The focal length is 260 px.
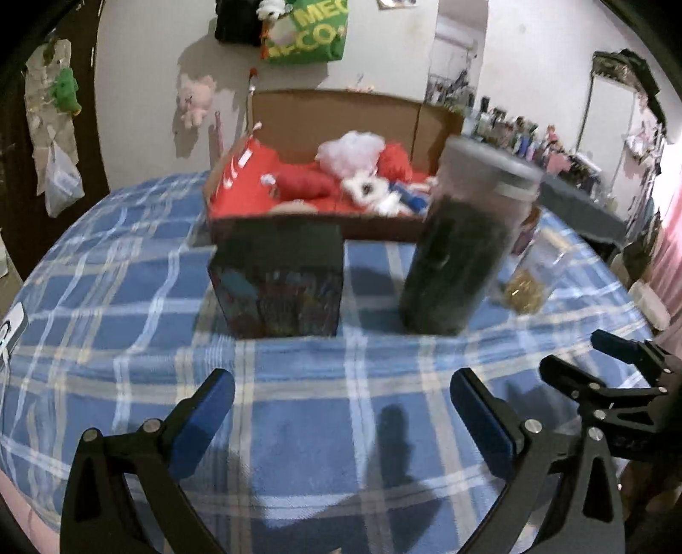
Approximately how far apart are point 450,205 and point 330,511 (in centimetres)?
16.6

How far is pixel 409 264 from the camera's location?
226mm

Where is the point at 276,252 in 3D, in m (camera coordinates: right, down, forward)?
(-0.032, -0.021, 0.125)

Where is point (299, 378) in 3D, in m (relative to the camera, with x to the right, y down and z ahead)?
(-0.025, 0.049, 0.147)

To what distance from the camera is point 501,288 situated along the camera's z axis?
0.227 metres

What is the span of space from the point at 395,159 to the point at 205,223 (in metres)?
0.281

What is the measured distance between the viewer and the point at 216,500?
0.088m

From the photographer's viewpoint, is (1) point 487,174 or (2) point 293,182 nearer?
(1) point 487,174

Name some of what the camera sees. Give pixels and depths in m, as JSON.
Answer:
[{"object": "open cardboard box", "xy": [435, 128], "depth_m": 0.383}, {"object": "dark printed box", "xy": [279, 281], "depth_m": 0.124}, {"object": "red plush", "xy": [303, 186], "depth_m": 0.288}]

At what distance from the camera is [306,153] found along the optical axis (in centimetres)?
40.2

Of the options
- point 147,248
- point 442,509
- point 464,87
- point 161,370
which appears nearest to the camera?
point 442,509

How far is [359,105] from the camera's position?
349 millimetres

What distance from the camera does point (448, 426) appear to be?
13.1 centimetres

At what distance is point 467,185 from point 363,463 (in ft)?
0.489

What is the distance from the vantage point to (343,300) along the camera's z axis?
196 mm

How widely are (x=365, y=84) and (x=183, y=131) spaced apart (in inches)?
35.73

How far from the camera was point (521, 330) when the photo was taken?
0.608 ft

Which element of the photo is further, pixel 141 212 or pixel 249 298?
pixel 141 212
